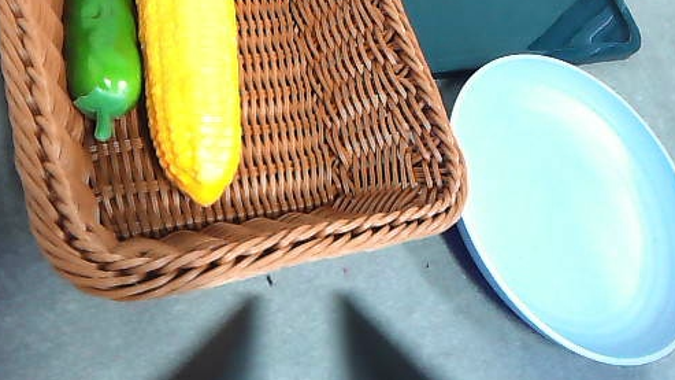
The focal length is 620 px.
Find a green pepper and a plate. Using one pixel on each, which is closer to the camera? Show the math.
Green pepper: pixel (104, 72), depth ≈ 26.7 cm
Plate: pixel (579, 227), depth ≈ 40.9 cm
Compare the depths: 26.7 < 40.9
Answer: green pepper
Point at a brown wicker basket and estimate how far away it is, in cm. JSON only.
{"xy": [351, 168], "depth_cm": 33.7}
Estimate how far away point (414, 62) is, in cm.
32.5
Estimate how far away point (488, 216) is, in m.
0.377
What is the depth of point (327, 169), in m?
0.339
